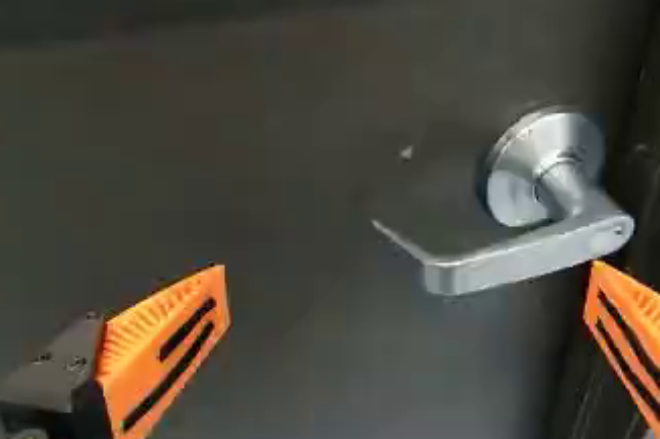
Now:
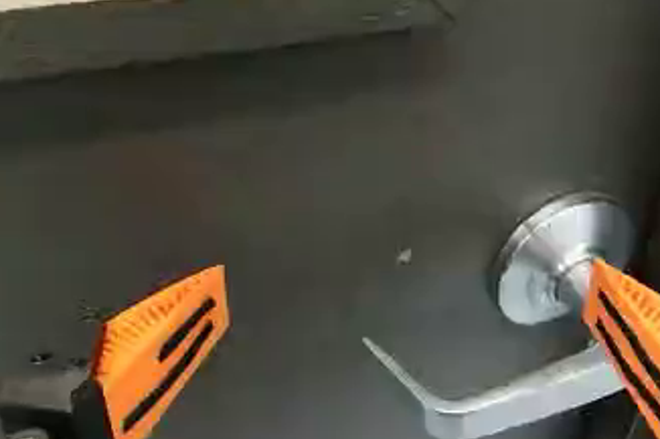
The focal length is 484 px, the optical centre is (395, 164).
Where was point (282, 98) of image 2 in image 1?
[308, 1]
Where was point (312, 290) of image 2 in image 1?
[328, 178]
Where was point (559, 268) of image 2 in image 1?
[538, 170]
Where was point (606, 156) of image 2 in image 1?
[578, 75]
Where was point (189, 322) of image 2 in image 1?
on the gripper
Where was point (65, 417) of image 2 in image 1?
on the gripper
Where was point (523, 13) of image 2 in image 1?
out of view
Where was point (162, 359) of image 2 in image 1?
on the gripper
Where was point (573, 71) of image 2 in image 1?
out of view
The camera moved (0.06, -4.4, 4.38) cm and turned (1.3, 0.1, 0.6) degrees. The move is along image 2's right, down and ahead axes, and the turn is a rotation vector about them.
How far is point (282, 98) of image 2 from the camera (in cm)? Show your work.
Same point in image 1: (308, 1)
Lens distortion: small
Without the rotation = (308, 1) rotated by (-1.3, -0.1, -0.6) degrees = (306, 14)
Parallax in y = 14 - 98 = -84 px
Pixels from centre = 14 - 164 = -150 px
Depth = (focal length * move down - pixels from centre * move ahead) / parallax = (484 * (-4.4) - (-150) * 4.38) / (-84) = (-2129.6 - (-657)) / (-84) = -1472.6 / (-84) = 17.5 cm
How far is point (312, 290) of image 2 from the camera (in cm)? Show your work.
Same point in image 1: (328, 178)
Lens distortion: small
Without the rotation = (328, 178) rotated by (-1.3, -0.1, -0.6) degrees = (327, 190)
Parallax in y = 190 - 290 = -100 px
Pixels from centre = 190 - 164 = 26 px
Depth = (focal length * move down - pixels from centre * move ahead) / parallax = (484 * (-4.4) - 26 * 4.38) / (-100) = (-2129.6 - 113.88) / (-100) = -2243.48 / (-100) = 22.4 cm
